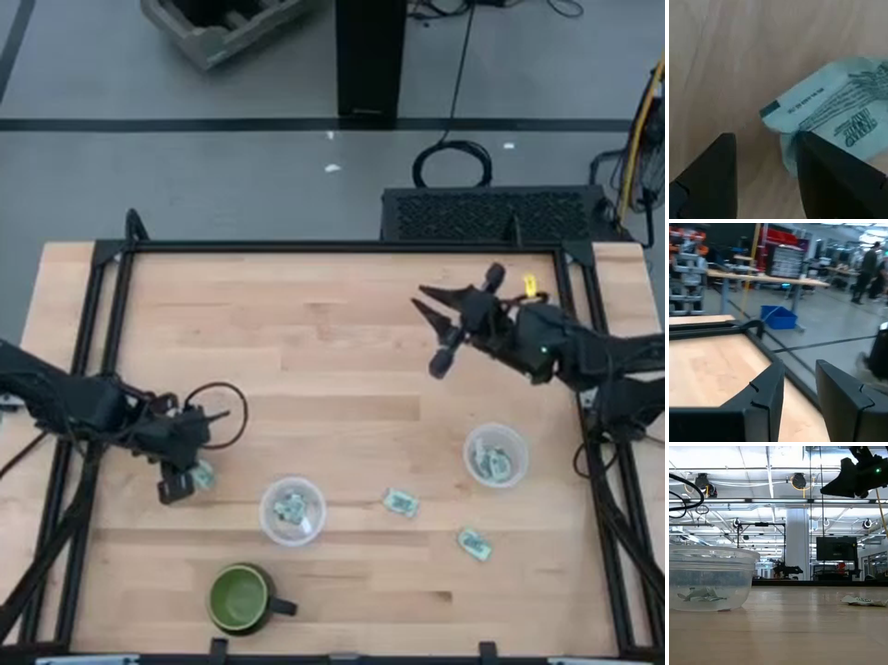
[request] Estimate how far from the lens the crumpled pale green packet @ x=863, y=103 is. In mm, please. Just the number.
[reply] 116
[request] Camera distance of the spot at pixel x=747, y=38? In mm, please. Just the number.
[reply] 111
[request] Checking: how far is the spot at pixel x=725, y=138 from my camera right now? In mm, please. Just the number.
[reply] 100
